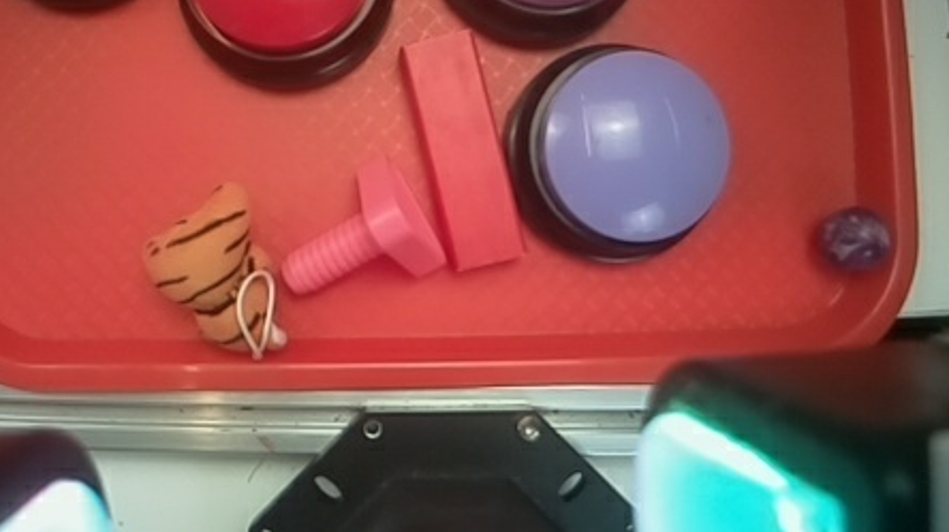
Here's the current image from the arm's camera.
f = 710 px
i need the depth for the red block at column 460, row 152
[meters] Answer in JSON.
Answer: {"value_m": 0.283}
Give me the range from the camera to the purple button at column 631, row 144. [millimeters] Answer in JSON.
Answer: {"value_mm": 261}
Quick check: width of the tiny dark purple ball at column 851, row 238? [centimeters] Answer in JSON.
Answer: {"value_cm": 2.8}
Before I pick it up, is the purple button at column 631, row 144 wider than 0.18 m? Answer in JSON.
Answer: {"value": false}
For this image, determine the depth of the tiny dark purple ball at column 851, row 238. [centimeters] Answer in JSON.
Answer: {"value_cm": 27.4}
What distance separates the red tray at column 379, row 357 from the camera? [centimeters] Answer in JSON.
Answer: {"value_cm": 28.4}
